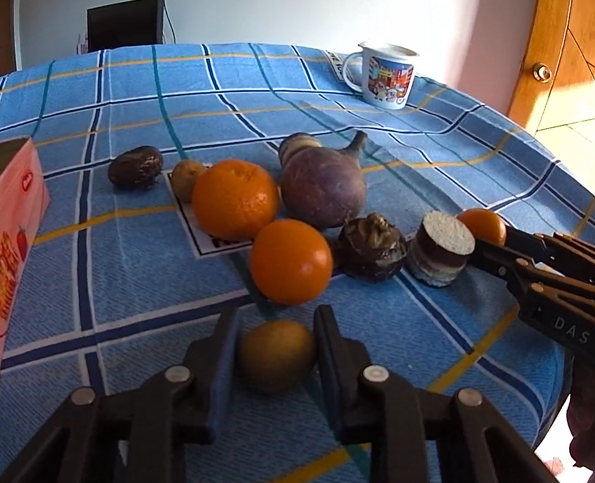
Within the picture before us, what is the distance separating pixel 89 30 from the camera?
1353 mm

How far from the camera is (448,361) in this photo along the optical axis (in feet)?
0.414

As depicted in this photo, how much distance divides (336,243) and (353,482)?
0.381ft

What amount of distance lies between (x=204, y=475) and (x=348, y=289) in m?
0.105

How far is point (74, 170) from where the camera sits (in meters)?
0.192

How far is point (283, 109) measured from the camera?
1.145 feet

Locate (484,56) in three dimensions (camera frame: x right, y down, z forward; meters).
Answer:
(0.667, -0.635, 0.820)

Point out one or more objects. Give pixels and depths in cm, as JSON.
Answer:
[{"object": "dark wrinkled fruit", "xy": [371, 246], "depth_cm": 15.1}, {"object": "purple root", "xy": [322, 189], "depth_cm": 15.5}, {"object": "brown kiwi-like fruit", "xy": [276, 354], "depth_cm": 9.7}, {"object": "printed mug", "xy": [387, 81], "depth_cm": 42.1}]

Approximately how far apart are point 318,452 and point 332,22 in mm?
1336

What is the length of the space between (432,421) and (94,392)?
88 millimetres

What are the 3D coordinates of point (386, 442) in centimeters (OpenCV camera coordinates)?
(2.0, 4.3, 5.6)

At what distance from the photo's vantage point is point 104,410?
0.062 metres

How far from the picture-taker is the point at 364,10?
946 mm

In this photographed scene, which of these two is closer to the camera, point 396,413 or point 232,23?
point 396,413

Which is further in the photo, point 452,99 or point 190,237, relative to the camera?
point 452,99

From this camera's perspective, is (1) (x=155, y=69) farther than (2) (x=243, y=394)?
Yes

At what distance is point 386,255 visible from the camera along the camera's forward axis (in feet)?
0.491

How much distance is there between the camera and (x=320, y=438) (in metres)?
0.094
